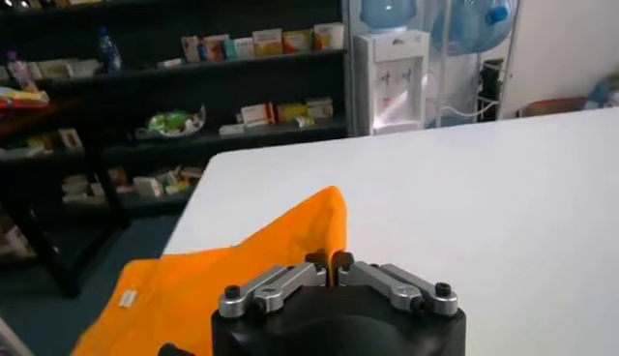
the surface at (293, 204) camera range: 0.5m
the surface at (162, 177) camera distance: 1.9m
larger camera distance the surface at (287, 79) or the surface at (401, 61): the surface at (287, 79)
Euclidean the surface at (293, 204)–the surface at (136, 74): 1.5m
